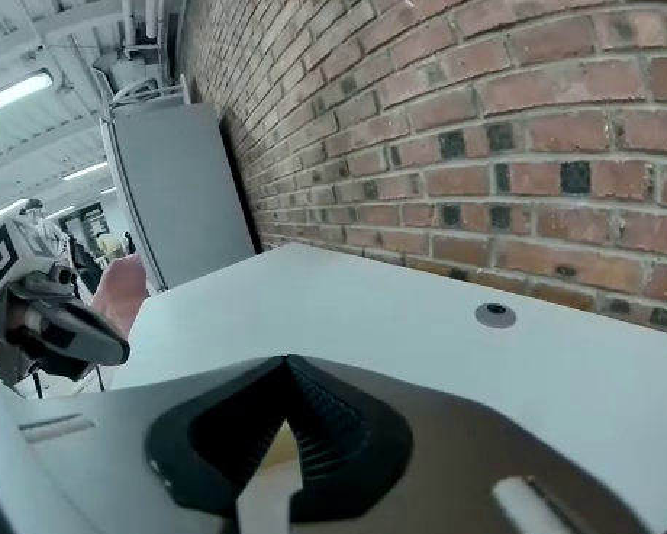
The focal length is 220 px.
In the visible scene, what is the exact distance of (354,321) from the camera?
0.35 metres

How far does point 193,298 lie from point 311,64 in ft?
2.30

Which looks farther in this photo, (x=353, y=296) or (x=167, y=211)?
(x=167, y=211)

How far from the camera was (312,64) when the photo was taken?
16.30 inches

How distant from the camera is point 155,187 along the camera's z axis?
0.74 m

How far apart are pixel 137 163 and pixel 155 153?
99 mm

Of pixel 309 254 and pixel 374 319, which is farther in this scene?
pixel 309 254

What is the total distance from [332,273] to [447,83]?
439 millimetres

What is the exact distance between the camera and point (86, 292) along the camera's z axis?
1.49 m

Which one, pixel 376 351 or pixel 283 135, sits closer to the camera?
pixel 376 351

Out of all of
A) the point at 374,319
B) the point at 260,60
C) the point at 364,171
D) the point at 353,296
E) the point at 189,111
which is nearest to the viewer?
the point at 374,319

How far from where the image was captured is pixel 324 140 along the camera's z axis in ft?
1.70

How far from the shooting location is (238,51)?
58.1cm

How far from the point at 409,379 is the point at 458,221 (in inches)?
10.82

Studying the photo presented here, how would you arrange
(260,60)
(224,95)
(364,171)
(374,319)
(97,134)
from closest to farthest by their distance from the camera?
1. (374,319)
2. (364,171)
3. (260,60)
4. (224,95)
5. (97,134)

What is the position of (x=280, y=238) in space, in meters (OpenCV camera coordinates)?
(-0.240, -0.129, 0.970)

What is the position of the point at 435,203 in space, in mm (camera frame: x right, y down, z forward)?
(190, -112, 385)

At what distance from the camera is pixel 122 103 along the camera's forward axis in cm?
82.3

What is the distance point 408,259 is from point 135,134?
118.1 centimetres

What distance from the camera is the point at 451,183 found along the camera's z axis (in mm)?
346

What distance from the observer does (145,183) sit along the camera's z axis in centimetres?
70.4

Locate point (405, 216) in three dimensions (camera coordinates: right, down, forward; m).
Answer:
(0.150, -0.101, 0.447)

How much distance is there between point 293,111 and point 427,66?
41.0 cm
